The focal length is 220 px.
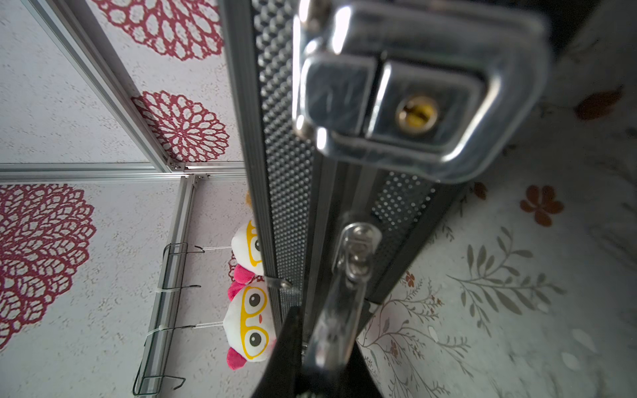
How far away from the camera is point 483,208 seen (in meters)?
0.129

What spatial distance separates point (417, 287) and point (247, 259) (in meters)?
0.334

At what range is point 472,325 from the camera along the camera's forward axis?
140mm

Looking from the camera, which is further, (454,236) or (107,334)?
(107,334)

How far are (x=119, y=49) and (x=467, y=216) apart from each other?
0.524m

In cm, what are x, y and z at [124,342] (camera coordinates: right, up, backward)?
(-37.5, -26.8, -43.4)

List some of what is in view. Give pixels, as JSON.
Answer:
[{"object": "silver handle", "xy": [344, 283]}]

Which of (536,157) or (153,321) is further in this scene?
(153,321)

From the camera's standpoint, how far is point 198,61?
0.388 meters

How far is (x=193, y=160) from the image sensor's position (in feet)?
1.948

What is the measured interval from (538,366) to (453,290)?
53 mm

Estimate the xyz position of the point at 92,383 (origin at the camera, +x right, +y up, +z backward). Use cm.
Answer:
(-40.6, -31.9, -40.3)

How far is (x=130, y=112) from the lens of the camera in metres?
0.423

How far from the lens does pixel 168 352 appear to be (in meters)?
0.406

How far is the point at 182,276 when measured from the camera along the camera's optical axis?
461 mm

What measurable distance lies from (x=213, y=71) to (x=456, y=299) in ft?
1.539

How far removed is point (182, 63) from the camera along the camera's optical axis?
0.388 meters

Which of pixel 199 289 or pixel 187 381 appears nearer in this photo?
pixel 187 381
